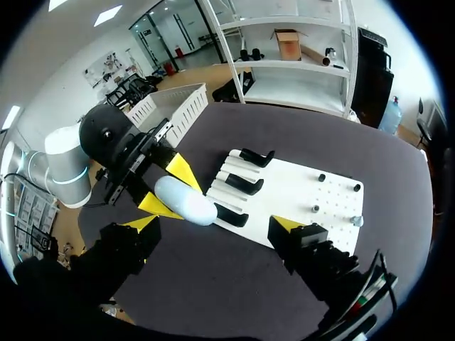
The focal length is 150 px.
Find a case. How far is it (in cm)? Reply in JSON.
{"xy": [185, 201], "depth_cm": 10.3}
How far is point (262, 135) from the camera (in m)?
0.34
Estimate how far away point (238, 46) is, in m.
2.32
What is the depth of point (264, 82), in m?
1.59
